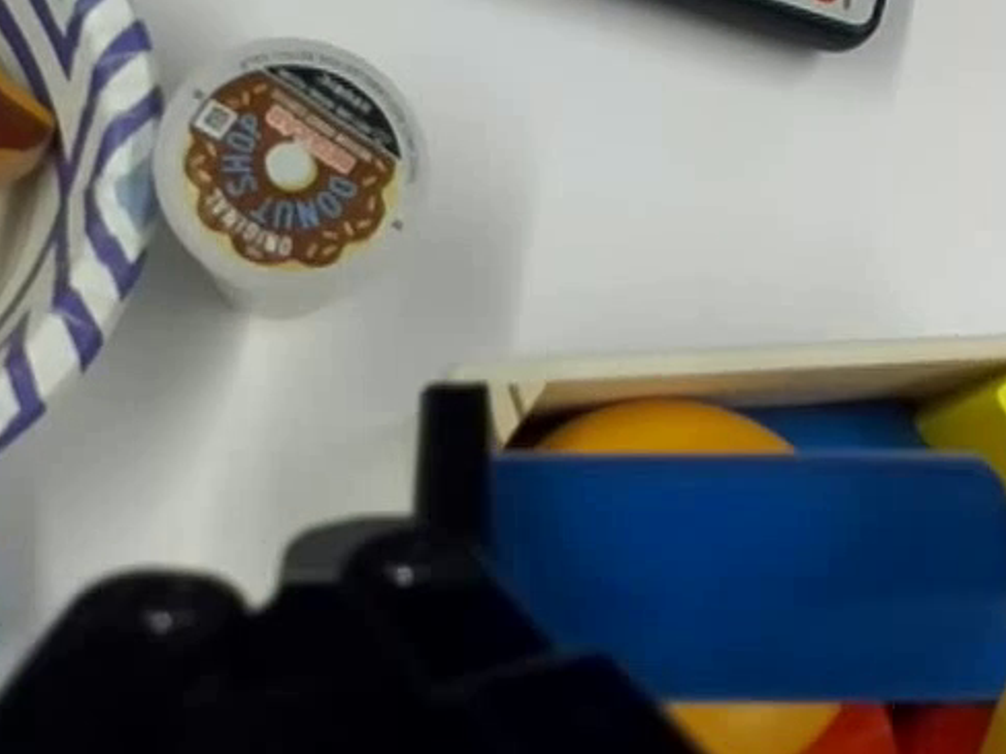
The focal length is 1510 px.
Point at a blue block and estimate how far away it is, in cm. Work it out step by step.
Location: (769, 577)
Opposite edges: (756, 456), (756, 699)
Size in pixels = 699 - 456 = 243 px
Physical size ~ 2.7 cm
Distance from the camera = focal length * physical size / size in pixels = 1510 * 2.7 / 243 = 16.8 cm
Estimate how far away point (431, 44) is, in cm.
34.4
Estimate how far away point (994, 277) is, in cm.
35.7
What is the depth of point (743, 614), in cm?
16.5
